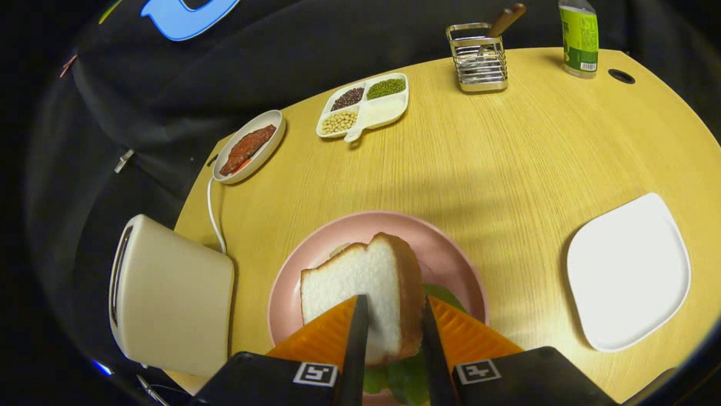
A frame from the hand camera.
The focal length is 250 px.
How far is the pink plate located at <450, 243> from where the picture was taken?
(a) 68.1 centimetres (b) 35.9 centimetres (c) 19.0 centimetres (d) 129.0 centimetres
Answer:
(c) 19.0 centimetres
Tell me the distance between the camera and the surface at <552, 285>.
(a) 10.1 centimetres (b) 15.4 centimetres (c) 4.4 centimetres (d) 6.7 centimetres
Answer:
(b) 15.4 centimetres
The table located at <512, 152> — depth?
(a) 24.2 centimetres (b) 14.7 centimetres
Answer:
(a) 24.2 centimetres
The surface at <540, 252> is how far from the camera?
(a) 35.5 centimetres (b) 8.6 centimetres (c) 17.5 centimetres (d) 4.2 centimetres
Answer:
(c) 17.5 centimetres
Give the 3D distance separating the surface at <573, 198> and the pink plate located at <450, 243>.
(a) 7.7 centimetres (b) 2.3 centimetres (c) 14.0 centimetres (d) 4.2 centimetres
Answer:
(c) 14.0 centimetres
In this picture, how far from the camera is the surface at <462, 62>?
(a) 8.6 centimetres (b) 4.7 centimetres (c) 28.7 centimetres (d) 15.7 centimetres
Answer:
(c) 28.7 centimetres
